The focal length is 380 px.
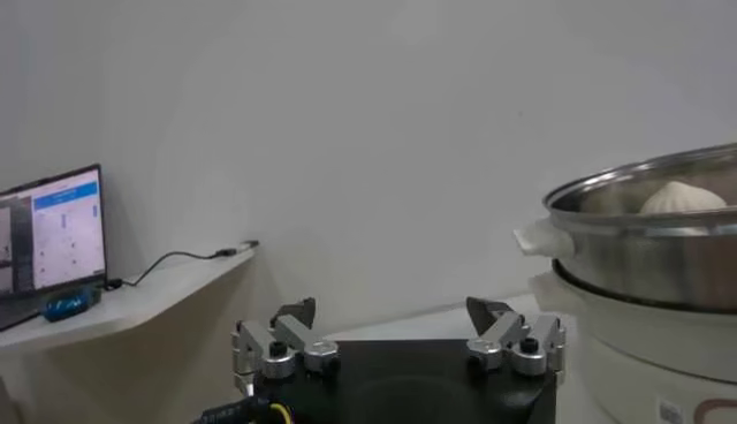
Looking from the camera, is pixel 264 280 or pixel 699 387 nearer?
pixel 699 387

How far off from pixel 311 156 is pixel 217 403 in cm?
59.6

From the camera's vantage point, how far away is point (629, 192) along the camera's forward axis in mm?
459

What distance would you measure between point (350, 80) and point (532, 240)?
1.529 ft

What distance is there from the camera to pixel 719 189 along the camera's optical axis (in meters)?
0.43

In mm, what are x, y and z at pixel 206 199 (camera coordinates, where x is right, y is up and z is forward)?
(-336, 32, 766)

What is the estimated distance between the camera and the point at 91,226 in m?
0.76

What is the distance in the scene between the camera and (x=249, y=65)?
0.71 m

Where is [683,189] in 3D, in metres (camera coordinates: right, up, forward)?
(0.339, 0.028, 0.408)

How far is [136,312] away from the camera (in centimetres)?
45.4

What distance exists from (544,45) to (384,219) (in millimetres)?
410

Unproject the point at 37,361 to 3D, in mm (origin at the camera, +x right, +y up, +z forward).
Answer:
(-801, -348, 897)

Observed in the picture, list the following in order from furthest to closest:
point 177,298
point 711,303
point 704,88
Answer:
point 704,88, point 177,298, point 711,303

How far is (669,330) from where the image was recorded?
0.908 feet

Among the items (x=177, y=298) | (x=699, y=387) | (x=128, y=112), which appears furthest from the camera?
(x=128, y=112)

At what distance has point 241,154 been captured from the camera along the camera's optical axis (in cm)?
74.2

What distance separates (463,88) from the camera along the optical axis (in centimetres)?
66.8

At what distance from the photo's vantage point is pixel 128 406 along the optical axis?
2.880 feet

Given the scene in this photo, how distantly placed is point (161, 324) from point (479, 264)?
2.266 ft

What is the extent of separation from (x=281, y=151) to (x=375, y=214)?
8.63 inches

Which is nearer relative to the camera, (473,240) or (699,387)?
(699,387)

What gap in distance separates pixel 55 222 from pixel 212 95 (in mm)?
426
